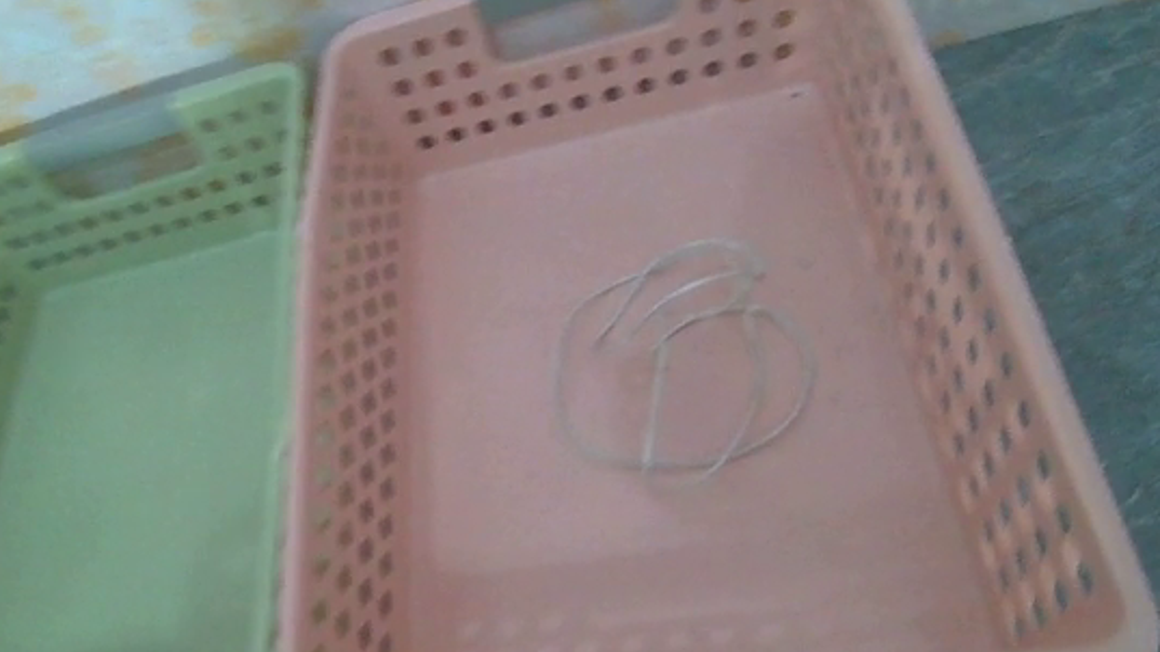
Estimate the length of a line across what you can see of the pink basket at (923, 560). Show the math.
Actual size: about 21.3 cm
Edges: (298, 365), (1035, 311)
Apparent size = sqrt((1035 - 298)^2 + (365 - 311)^2) = 739 px
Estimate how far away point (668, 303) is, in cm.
34.3
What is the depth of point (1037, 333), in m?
0.214
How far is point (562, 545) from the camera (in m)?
0.311
